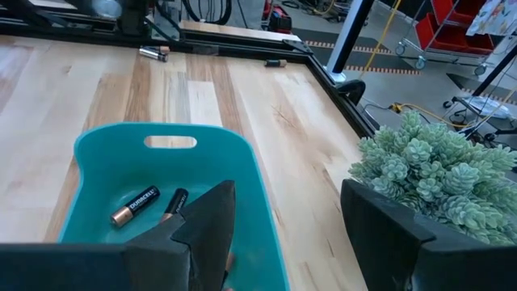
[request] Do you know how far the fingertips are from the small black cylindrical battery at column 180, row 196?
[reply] Approx. 7.2 in
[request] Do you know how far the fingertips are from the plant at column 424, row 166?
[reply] Approx. 6.4 in
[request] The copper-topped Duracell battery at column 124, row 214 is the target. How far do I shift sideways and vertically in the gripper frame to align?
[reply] 5.3 in left, then 3.3 in down
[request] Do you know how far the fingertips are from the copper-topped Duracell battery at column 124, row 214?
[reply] Approx. 7.5 in
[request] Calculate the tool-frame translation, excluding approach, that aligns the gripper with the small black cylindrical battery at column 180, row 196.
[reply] 3.7 in left, then 3.3 in down
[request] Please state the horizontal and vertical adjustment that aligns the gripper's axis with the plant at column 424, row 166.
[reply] 4.8 in right, then 1.4 in down
